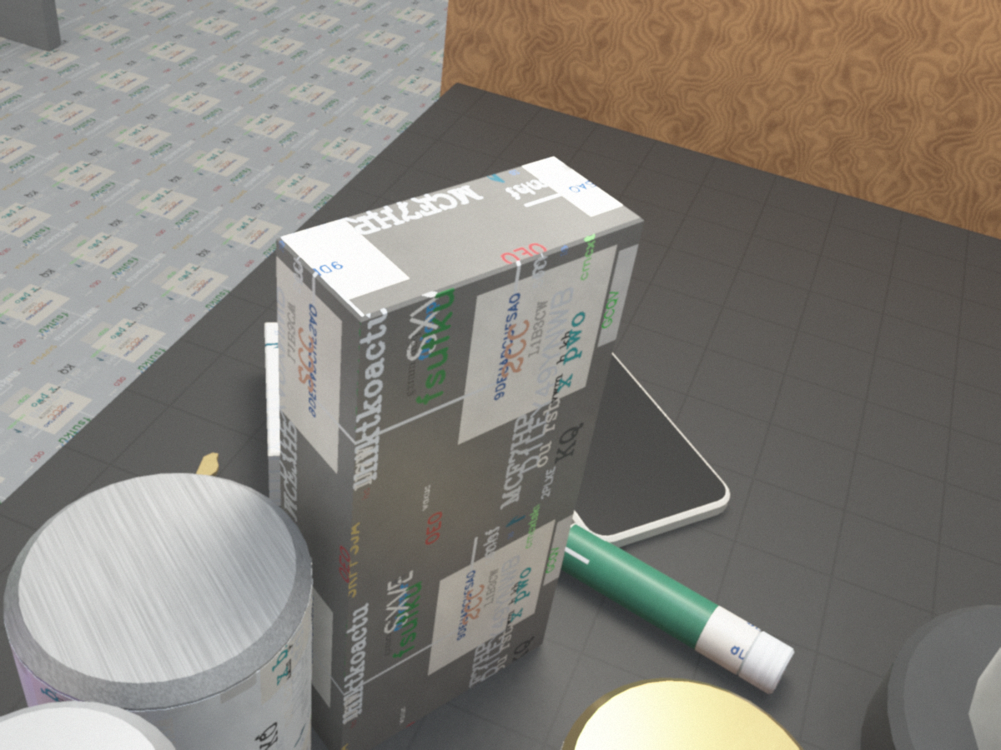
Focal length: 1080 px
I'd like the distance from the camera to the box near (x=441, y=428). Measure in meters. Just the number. 0.276
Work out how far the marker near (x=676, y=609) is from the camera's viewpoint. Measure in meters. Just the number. 0.397
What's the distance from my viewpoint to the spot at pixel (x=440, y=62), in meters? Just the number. 2.287
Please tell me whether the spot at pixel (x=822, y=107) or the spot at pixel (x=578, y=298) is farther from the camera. spot at pixel (x=822, y=107)
